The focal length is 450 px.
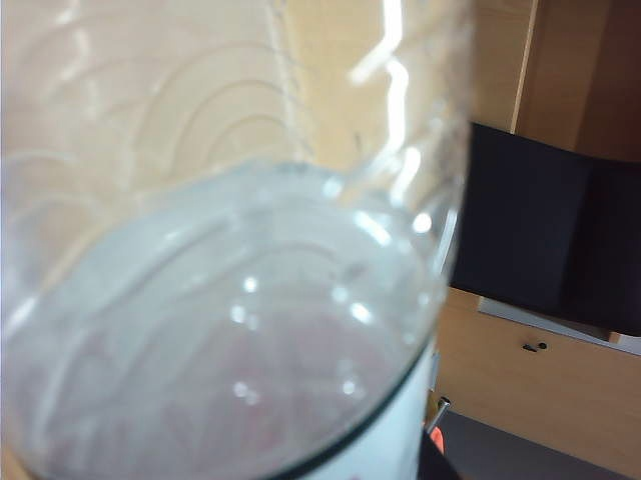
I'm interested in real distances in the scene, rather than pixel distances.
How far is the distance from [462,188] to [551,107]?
639 mm

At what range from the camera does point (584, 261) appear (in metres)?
1.05

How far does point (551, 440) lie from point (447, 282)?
859 mm

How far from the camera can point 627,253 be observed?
1030mm

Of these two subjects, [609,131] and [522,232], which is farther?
[609,131]

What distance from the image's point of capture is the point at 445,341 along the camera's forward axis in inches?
62.11

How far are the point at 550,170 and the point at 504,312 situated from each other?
50.9 centimetres

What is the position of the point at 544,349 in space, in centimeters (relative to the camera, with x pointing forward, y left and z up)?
(141.5, -67.4, -34.4)

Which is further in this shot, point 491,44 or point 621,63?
point 621,63

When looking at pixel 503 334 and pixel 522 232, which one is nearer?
pixel 522 232

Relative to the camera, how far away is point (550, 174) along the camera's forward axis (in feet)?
3.65

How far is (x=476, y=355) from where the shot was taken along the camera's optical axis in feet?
5.05

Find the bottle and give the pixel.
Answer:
(230, 300)

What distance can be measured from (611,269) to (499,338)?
51.5 centimetres

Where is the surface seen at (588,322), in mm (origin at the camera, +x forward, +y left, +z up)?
(1033, -591, -190)

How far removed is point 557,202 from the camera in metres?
1.09

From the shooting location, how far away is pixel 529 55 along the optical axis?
1178 millimetres

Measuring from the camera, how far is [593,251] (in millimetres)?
1054
